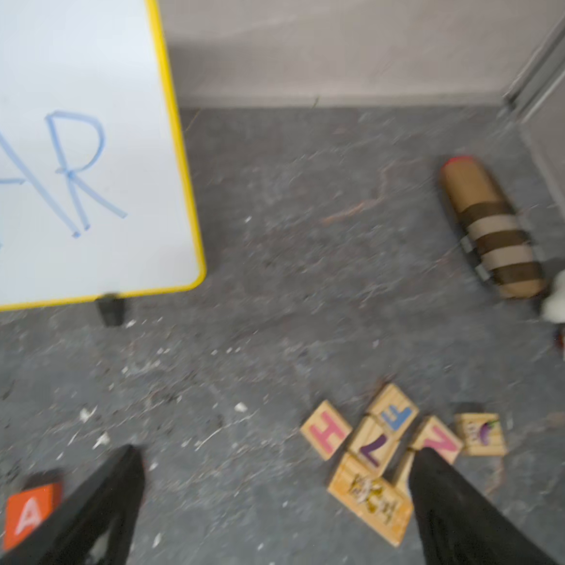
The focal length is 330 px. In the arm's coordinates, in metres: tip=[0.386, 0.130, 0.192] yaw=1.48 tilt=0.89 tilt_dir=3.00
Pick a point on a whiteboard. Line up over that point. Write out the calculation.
Whiteboard: pixel (12, 188)
Spot straight below the gripper: (268, 443)
Gap right in the image ≈ -0.176 m
Gap up in the image ≈ 0.144 m
Image right, in the arm's axes = (cos(yaw), sin(yaw)) = (cos(1.48), sin(1.48)) = (0.091, 0.996)
Image up, in the arm's axes = (-sin(yaw), cos(yaw)) = (-0.996, 0.091)
Move = gap right · image right + gap up · image up = -0.176 · (0.091, 0.996) + 0.144 · (-0.996, 0.091) = (-0.159, -0.162) m
Goal = tip + move = (0.386, 0.130) + (-0.159, -0.162) = (0.227, -0.032) m
Length of the move = √((-0.159)² + (-0.162)²) = 0.227 m
Lined up before the move (within 0.02 m)? 0.227 ≥ 0.02, so no
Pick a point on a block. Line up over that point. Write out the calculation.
Block: pixel (364, 493)
Spot straight below the gripper: (268, 443)
Gap right in the image ≈ 0.073 m
Gap up in the image ≈ -0.031 m
Image right, in the arm's axes = (cos(yaw), sin(yaw)) = (cos(1.48), sin(1.48)) = (0.091, 0.996)
Image up, in the arm's axes = (-sin(yaw), cos(yaw)) = (-0.996, 0.091)
Move = gap right · image right + gap up · image up = 0.073 · (0.091, 0.996) + (-0.031) · (-0.996, 0.091) = (0.038, 0.070) m
Goal = tip + move = (0.386, 0.130) + (0.038, 0.070) = (0.424, 0.200) m
Length of the move = √(0.038² + 0.070²) = 0.080 m
Lined up before the move (within 0.02 m)? 0.080 ≥ 0.02, so no
